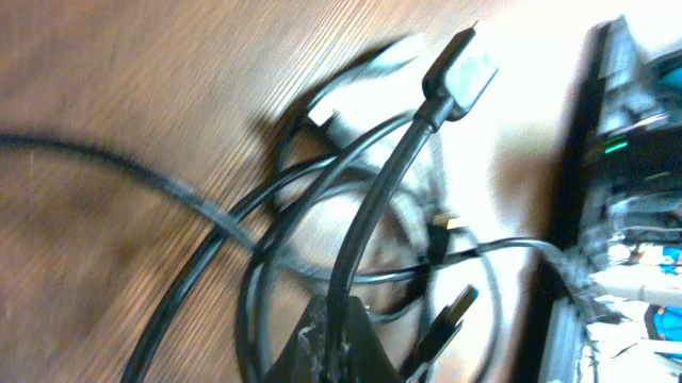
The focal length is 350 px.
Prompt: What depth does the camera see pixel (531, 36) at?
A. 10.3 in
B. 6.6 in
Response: A

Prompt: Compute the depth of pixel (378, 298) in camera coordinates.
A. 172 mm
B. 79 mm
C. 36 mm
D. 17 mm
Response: A

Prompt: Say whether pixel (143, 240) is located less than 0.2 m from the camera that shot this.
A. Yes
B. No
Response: A

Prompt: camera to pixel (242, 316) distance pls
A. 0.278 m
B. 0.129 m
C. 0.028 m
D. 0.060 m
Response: B

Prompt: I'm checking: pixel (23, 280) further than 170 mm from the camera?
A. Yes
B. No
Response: B

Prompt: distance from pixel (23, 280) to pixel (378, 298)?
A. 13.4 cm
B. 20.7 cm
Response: A

